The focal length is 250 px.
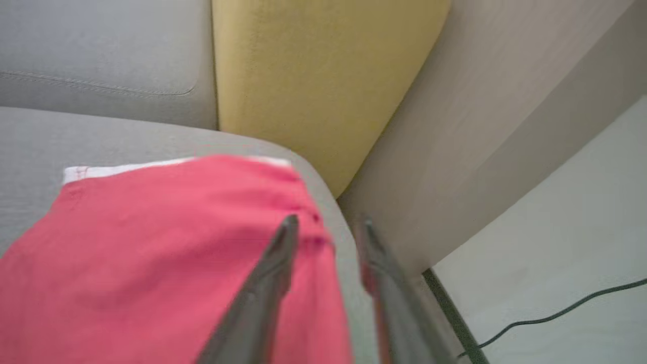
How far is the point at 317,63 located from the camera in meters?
0.349

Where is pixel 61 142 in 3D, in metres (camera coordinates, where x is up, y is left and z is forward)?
(0.055, 0.241, 0.218)

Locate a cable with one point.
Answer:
(555, 316)

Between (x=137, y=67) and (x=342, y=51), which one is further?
(x=137, y=67)

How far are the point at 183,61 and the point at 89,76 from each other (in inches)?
6.56

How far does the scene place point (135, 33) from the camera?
443 millimetres

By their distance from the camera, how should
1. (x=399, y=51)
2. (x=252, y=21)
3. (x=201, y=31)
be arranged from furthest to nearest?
1. (x=201, y=31)
2. (x=399, y=51)
3. (x=252, y=21)

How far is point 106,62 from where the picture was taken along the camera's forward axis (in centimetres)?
36.0

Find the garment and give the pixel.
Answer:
[151, 242]

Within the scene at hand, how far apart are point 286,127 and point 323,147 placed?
82 millimetres

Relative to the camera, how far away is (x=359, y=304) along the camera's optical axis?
0.730 feet

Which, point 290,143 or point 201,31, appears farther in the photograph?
point 201,31

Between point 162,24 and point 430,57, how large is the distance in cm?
55.3

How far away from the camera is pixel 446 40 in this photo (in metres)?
0.397

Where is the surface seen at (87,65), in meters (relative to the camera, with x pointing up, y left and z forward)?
(0.196, 0.340, 0.341)

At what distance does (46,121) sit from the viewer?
0.232 metres

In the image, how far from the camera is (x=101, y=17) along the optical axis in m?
0.428

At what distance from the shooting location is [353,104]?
411mm

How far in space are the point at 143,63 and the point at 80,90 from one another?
11.1 centimetres
